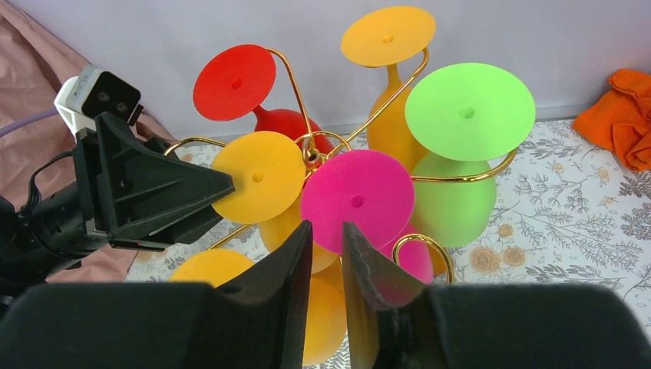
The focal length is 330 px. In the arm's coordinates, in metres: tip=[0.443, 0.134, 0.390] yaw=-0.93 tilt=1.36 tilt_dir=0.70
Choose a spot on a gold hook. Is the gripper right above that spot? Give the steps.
Gold hook: at (477, 177)
Going straight down, the gripper lands at: (400, 318)
Offset right in the image ≈ 0.082 m
Offset up in the image ≈ 0.053 m
Image right, in the arm's axes = (cos(yaw), sin(yaw)) = (cos(-0.93), sin(-0.93)) = (0.598, -0.802)
Image up, in the arm's axes = (-sin(yaw), cos(yaw)) = (0.802, 0.598)
Move = offset right × image right + offset up × image up = 0.082 × (0.598, -0.802) + 0.053 × (0.802, 0.598) = (0.092, -0.034) m
Goal = tip + move = (0.443, 0.134) + (0.092, -0.034) = (0.535, 0.100) m
Distance to move = √(0.092² + (-0.034)²) = 0.098 m
Lined up (within 0.02 m)? 0.098 ≥ 0.02, so no
